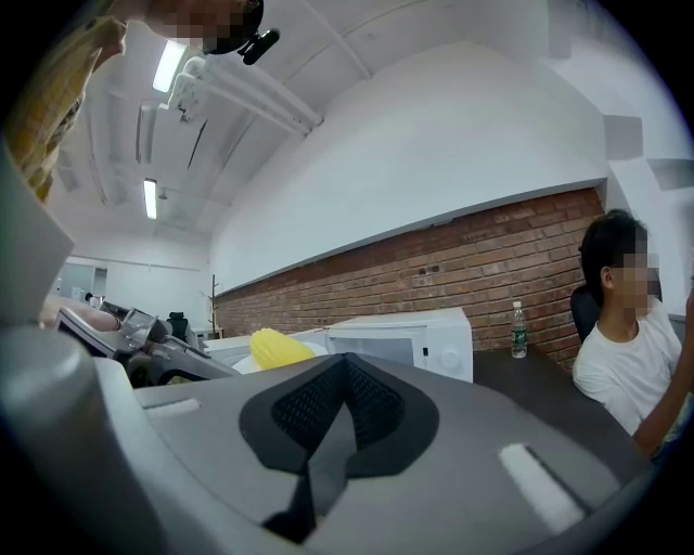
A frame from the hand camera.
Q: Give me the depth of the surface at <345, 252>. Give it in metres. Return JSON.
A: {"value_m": 1.118}
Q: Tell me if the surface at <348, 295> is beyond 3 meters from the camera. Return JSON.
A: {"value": false}
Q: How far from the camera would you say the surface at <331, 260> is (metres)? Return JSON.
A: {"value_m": 1.184}
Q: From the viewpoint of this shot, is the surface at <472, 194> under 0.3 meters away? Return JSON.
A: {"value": false}
